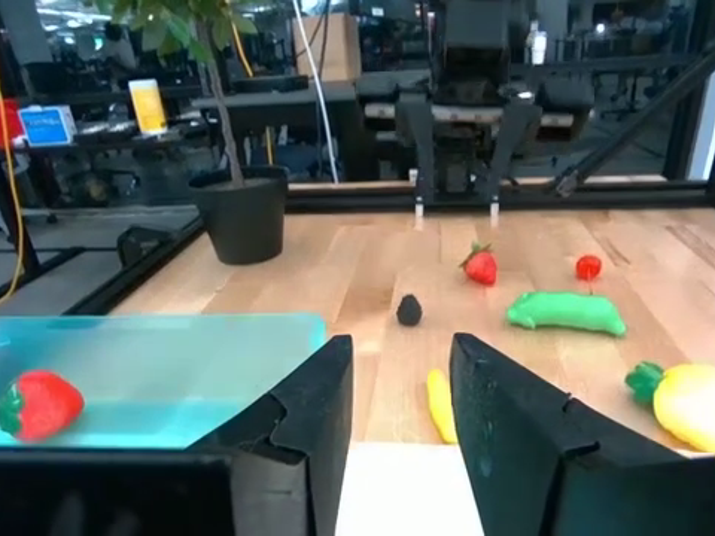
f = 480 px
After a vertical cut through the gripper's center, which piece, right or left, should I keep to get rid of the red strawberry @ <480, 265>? Left.
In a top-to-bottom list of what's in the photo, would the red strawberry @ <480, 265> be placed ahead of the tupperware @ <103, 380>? Yes.
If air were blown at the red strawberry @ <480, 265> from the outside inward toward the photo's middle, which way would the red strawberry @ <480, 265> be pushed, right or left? Left.
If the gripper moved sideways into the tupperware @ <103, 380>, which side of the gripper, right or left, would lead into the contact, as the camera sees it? Left.
